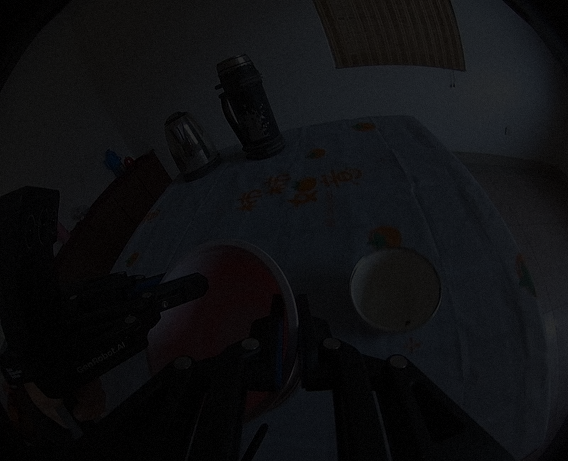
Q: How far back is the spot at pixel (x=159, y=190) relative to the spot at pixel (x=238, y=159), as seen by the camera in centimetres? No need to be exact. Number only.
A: 156
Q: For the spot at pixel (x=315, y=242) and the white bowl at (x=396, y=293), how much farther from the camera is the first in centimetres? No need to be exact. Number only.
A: 10
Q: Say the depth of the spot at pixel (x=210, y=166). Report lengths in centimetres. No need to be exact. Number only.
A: 69
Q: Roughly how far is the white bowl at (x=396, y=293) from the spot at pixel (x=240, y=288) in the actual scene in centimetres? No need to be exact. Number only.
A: 20
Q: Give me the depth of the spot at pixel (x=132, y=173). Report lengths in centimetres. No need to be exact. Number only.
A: 183
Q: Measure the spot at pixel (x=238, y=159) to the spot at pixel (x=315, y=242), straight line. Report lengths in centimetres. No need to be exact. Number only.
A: 50
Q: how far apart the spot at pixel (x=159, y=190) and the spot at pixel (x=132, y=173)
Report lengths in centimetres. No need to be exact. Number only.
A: 46
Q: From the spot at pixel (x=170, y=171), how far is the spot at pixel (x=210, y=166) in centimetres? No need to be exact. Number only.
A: 212
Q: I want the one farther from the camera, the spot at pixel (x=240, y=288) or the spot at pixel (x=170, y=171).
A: spot at pixel (x=170, y=171)
